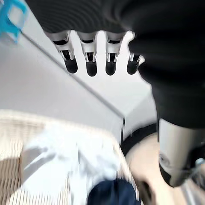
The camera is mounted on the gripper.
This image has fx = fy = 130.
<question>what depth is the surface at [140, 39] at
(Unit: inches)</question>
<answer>The surface at [140, 39] sits about 2.3 in away.</answer>
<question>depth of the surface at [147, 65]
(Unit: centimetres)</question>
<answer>It's about 6.3 cm away.</answer>
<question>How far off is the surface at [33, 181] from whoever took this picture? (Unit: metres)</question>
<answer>That's 0.232 m.</answer>
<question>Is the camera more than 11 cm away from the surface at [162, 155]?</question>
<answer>no</answer>
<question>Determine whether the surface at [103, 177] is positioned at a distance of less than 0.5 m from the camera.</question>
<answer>yes</answer>
